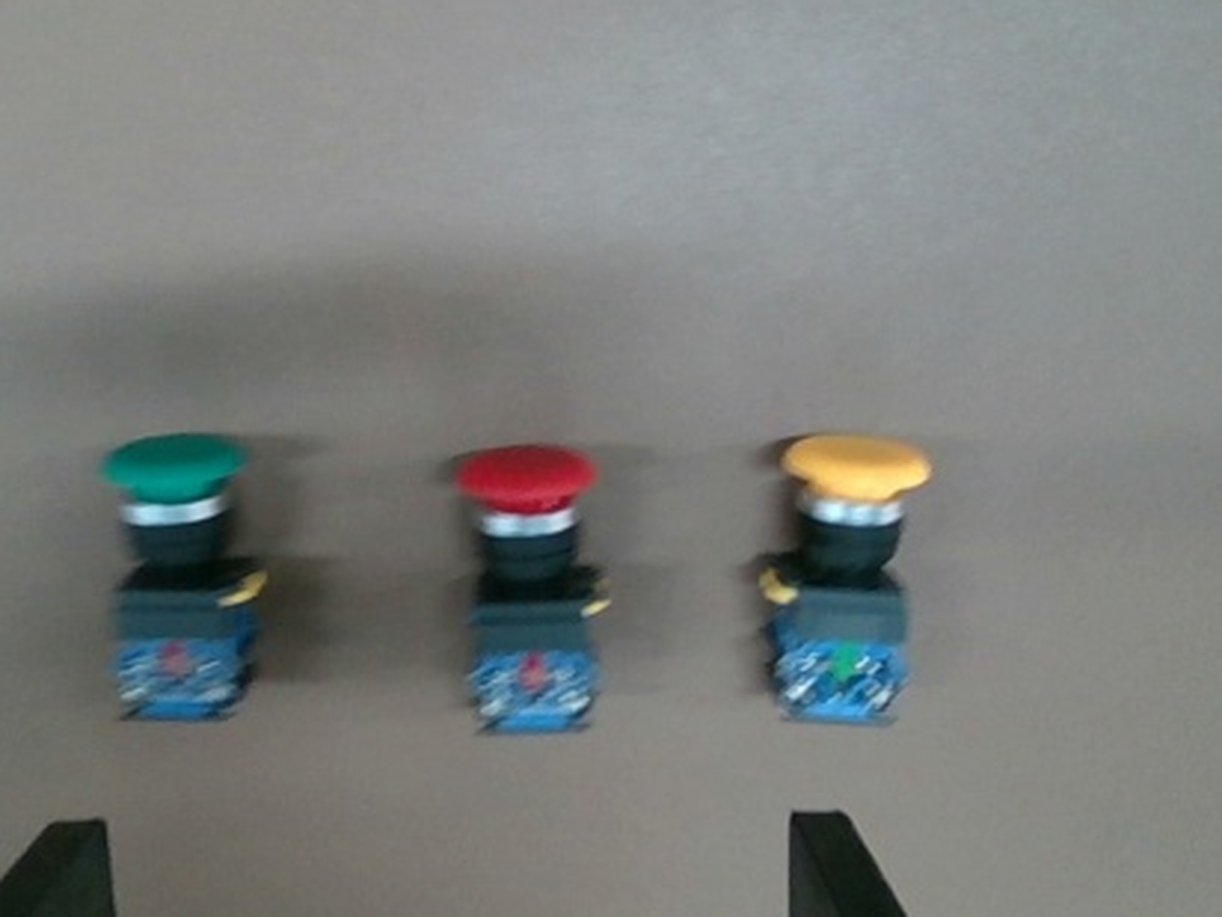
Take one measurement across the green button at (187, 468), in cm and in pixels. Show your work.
Real size ≈ 3.6 cm
Endpoints: (105, 468), (238, 468)
Size in pixels = 238 - 105 = 133 px
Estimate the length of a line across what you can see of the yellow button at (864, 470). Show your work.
Real size ≈ 3.9 cm
Endpoints: (787, 470), (929, 470)
Size in pixels = 929 - 787 = 142 px
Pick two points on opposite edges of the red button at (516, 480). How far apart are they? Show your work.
Real size ≈ 3.8 cm
Endpoints: (458, 480), (594, 480)
Size in pixels = 594 - 458 = 136 px
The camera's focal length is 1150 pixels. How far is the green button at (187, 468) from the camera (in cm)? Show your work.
Depth = focal length · real size / size in pixels = 1150 · 3.6 / 133 = 31.1 cm
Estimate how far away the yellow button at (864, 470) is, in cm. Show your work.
Depth = focal length · real size / size in pixels = 1150 · 3.9 / 142 = 31.6 cm
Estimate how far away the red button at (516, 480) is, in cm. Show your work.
Depth = focal length · real size / size in pixels = 1150 · 3.8 / 136 = 32.1 cm
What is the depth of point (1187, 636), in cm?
35.1
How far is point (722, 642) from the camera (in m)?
0.354
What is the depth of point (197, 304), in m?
0.337
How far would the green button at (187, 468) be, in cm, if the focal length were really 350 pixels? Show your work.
Depth = focal length · real size / size in pixels = 350 · 3.6 / 133 = 9.5 cm
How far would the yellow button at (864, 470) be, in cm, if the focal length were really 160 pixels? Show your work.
Depth = focal length · real size / size in pixels = 160 · 3.9 / 142 = 4.4 cm
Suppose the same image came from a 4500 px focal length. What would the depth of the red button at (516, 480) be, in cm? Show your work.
Depth = focal length · real size / size in pixels = 4500 · 3.8 / 136 = 125.7 cm
